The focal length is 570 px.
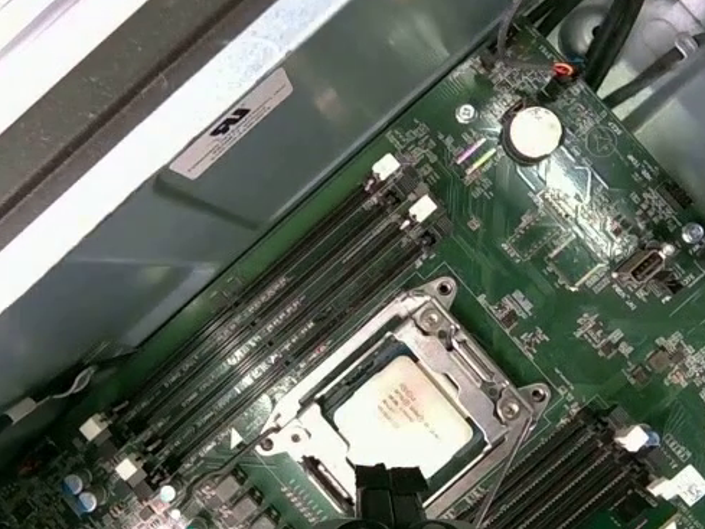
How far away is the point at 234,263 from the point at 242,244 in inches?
0.65

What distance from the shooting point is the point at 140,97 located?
80 mm

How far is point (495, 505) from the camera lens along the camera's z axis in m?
0.222

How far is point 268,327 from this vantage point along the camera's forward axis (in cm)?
22.7

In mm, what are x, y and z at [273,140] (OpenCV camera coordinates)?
(-20, -32, 146)

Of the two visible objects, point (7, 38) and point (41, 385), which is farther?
point (7, 38)

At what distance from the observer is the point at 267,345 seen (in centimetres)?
22.6

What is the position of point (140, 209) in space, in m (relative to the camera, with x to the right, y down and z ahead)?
(-0.044, -0.011, 0.119)

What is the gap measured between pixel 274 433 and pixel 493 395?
87 millimetres

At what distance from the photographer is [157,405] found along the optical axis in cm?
22.6

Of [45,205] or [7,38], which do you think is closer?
[45,205]

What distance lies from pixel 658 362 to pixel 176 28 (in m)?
0.214

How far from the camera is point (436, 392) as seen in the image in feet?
0.713

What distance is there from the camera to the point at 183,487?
228 mm

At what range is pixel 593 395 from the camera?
8.79 inches

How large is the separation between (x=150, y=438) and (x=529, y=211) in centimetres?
17.4

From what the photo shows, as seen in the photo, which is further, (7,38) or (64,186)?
(7,38)
